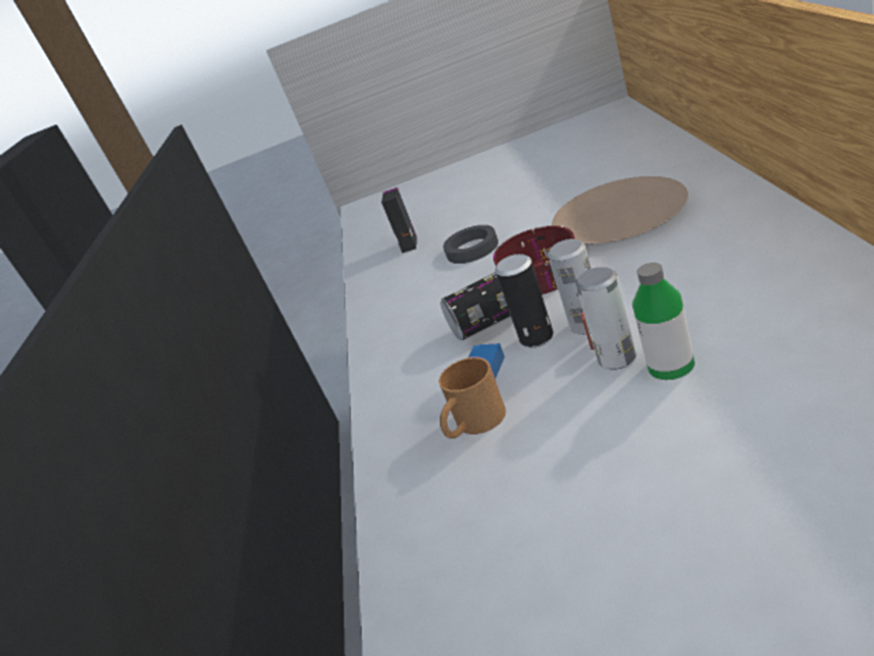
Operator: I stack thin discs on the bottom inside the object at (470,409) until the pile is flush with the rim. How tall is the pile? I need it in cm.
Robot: Roughly 7.0 centimetres
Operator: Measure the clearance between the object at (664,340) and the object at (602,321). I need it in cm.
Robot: Roughly 1.9 centimetres
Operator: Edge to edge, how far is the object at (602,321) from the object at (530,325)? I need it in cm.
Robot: Roughly 9.2 centimetres
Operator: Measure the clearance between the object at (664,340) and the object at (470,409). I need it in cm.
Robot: Roughly 19.2 centimetres
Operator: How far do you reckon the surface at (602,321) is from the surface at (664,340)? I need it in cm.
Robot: Roughly 8.2 centimetres
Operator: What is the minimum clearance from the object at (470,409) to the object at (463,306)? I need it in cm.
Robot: Roughly 14.2 centimetres
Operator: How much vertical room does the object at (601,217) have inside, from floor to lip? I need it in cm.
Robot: Roughly 1.5 centimetres
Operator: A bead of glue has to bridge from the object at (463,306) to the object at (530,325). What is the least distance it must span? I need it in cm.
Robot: Roughly 3.8 centimetres
